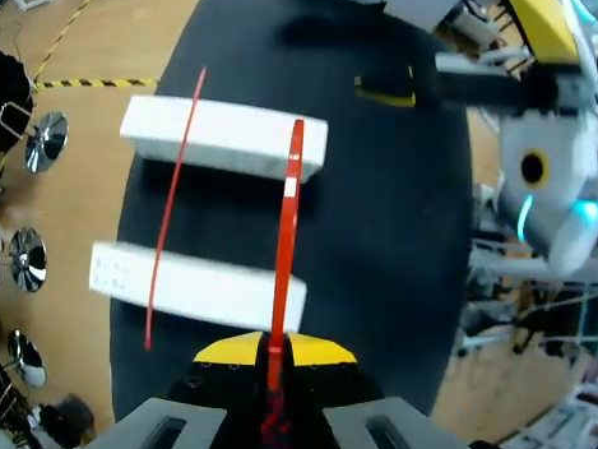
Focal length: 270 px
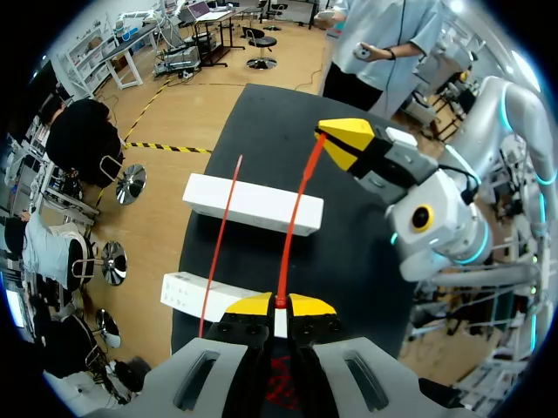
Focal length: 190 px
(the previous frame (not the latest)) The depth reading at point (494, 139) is one hundred sixty-one centimetres.
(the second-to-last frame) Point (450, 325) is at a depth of forty-nine centimetres.
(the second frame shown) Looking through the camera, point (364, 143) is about fourteen centimetres away.
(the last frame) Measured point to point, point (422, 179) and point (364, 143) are eight centimetres apart.
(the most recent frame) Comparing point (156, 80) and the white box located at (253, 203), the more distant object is point (156, 80).
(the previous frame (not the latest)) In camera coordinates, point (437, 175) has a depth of fifty-one centimetres.
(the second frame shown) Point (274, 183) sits forty-eight centimetres from the camera.
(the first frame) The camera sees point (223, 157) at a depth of thirty-six centimetres.
